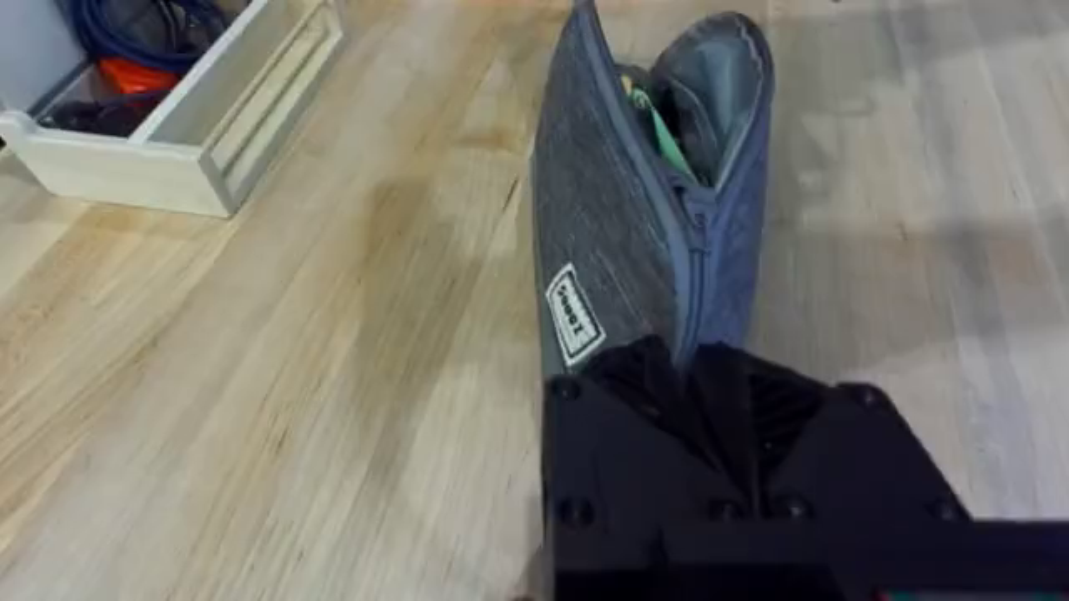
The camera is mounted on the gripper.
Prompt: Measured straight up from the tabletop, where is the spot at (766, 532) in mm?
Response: Approx. 162 mm

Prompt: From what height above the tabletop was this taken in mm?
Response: Approx. 238 mm

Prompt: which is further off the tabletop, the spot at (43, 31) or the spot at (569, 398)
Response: The spot at (569, 398)

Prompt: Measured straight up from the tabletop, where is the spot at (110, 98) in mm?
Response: Approx. 33 mm

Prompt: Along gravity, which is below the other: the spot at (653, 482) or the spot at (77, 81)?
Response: The spot at (77, 81)

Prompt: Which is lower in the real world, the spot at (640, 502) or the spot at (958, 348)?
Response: The spot at (958, 348)

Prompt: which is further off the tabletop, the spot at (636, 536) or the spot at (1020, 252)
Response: The spot at (636, 536)

